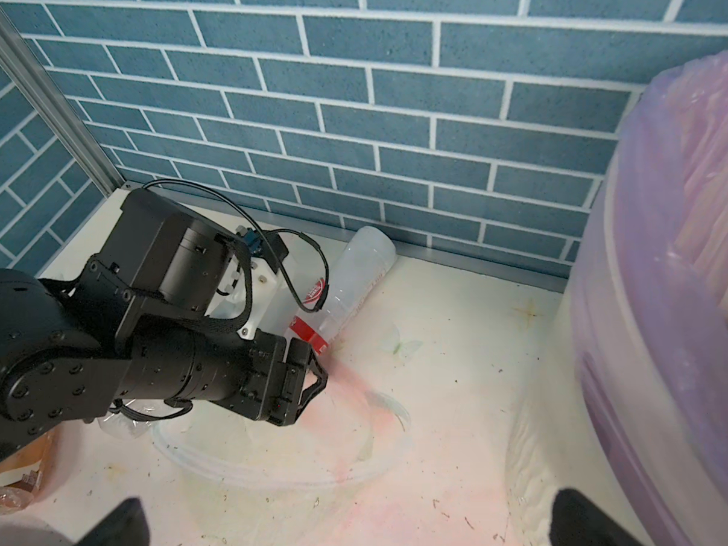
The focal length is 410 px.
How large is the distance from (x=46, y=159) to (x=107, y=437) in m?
0.426

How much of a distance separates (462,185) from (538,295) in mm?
150

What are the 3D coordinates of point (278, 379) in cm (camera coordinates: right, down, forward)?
(-6.8, 7.9, 31.8)

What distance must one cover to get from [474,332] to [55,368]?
0.393 meters

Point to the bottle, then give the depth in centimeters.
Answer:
(352,283), 46.6 centimeters

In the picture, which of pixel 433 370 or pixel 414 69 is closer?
pixel 414 69

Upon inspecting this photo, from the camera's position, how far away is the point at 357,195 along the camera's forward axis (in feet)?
1.715

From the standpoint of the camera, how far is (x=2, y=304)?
0.562 feet

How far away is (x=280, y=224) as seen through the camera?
59.2cm

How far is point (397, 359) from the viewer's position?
0.454 metres

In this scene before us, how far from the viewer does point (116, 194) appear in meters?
0.656

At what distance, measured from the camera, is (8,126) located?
54.1cm

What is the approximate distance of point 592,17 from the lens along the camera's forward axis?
299mm

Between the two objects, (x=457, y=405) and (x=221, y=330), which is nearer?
(x=221, y=330)

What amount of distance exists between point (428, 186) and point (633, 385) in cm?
37.0

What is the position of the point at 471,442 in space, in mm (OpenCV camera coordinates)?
(103, 154, 401)

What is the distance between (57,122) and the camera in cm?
58.5

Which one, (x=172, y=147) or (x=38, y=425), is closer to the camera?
(x=38, y=425)
